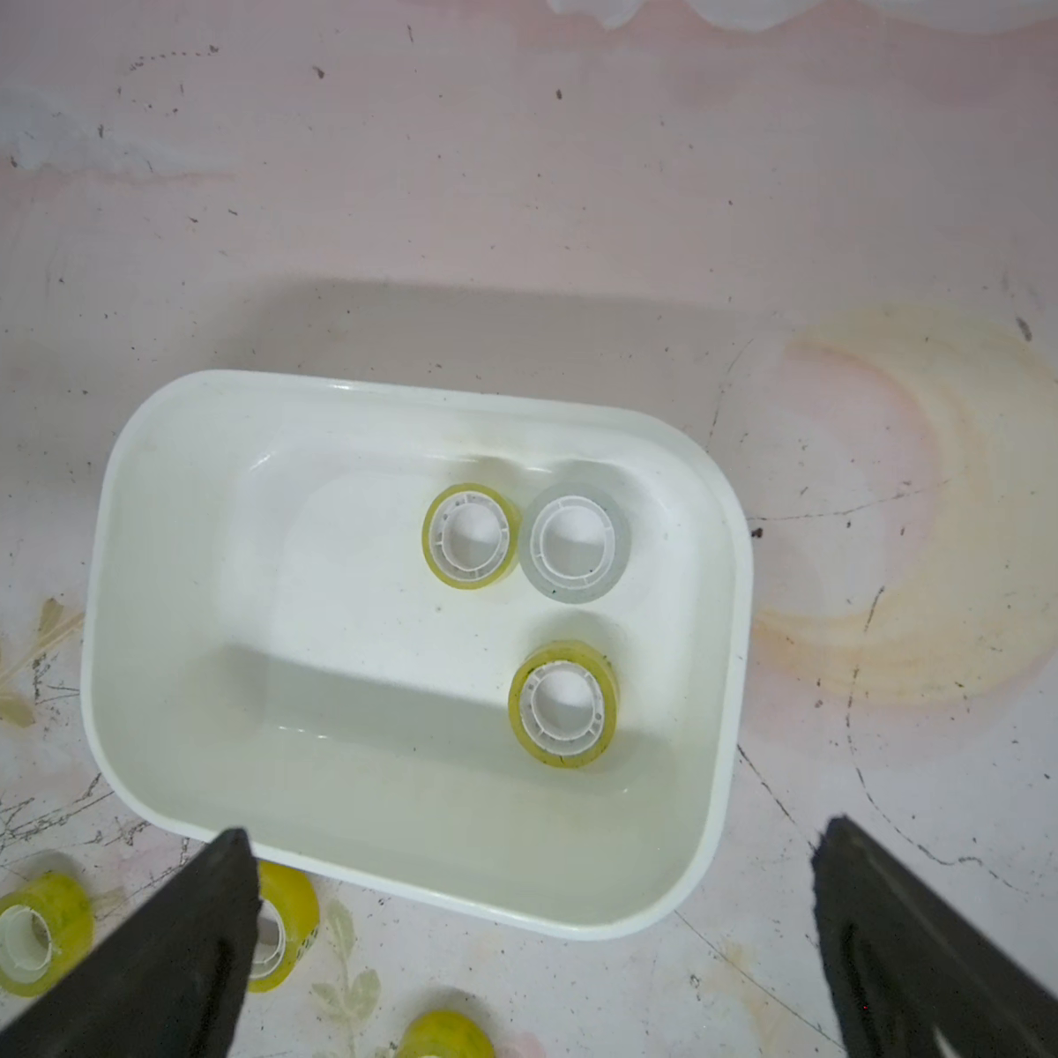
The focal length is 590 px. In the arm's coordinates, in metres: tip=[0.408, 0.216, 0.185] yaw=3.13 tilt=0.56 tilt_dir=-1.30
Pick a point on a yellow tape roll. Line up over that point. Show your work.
Yellow tape roll: pixel (40, 927)
Going straight down, the gripper lands at: (594, 680)
Error right in the image ≈ -0.278 m
Error up in the image ≈ -0.129 m
Image right, in the arm's axes = (cos(yaw), sin(yaw)) = (cos(3.13), sin(3.13)) = (-1.000, 0.012)
Image up, in the arm's axes = (-sin(yaw), cos(yaw)) = (-0.012, -1.000)
Move = error right · image right + error up · image up = -0.278 · (-1.000, 0.012) + (-0.129) · (-0.012, -1.000) = (0.280, 0.126) m
Target = tip + move = (0.408, 0.216) + (0.280, 0.126) = (0.688, 0.342) m
Length of the move = √(0.280² + 0.126²) = 0.307 m
Lined up already (within 0.02 m)? 0.307 ≥ 0.02, so no
